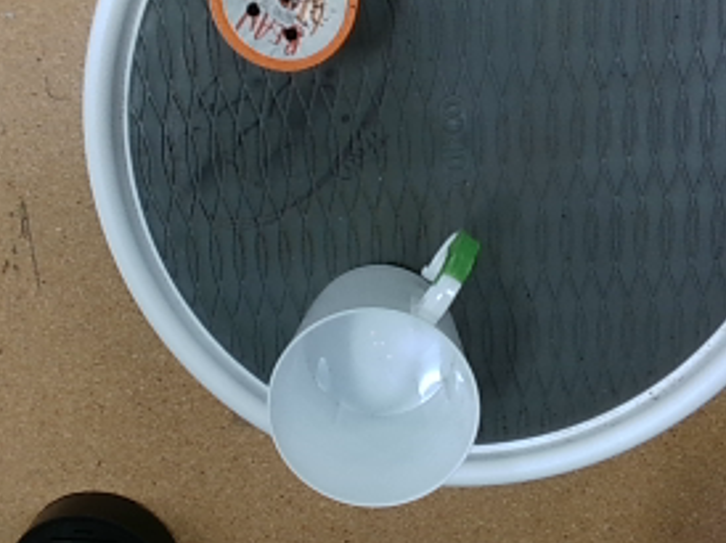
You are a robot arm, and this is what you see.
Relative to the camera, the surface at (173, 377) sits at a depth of 56 cm.
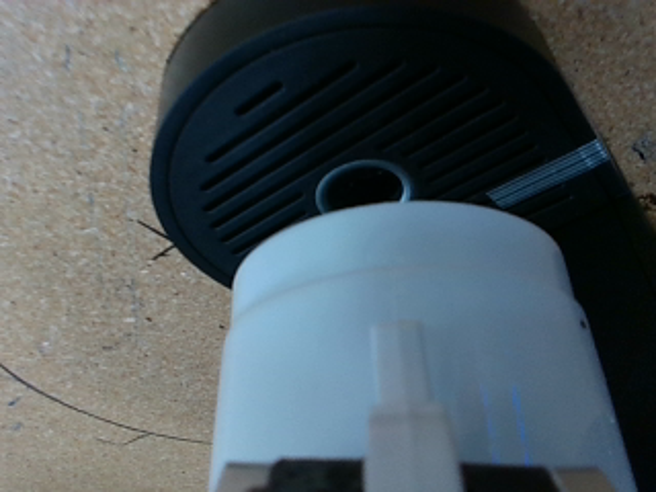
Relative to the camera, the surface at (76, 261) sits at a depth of 24 cm.
